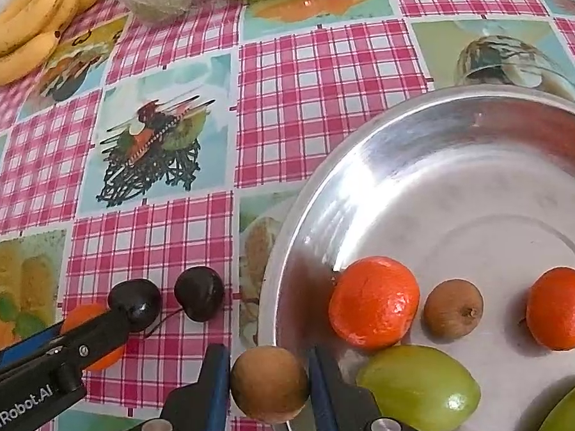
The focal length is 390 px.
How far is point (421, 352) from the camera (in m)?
0.145
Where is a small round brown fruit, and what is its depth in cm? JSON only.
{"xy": [453, 310], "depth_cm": 15.1}
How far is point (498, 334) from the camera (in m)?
0.162
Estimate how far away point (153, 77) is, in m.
0.285
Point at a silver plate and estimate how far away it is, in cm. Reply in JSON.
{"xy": [488, 186], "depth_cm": 18.3}
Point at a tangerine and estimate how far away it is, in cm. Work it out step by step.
Location: (375, 301)
Endpoints: (356, 346), (391, 259)
Size in pixels = √((391 − 356)² + (346 − 259)²) = 94 px
Real size ≈ 3.9 cm
Distance = focal length × real size / size in pixels = 390 × 3.9 / 94 = 16.2 cm
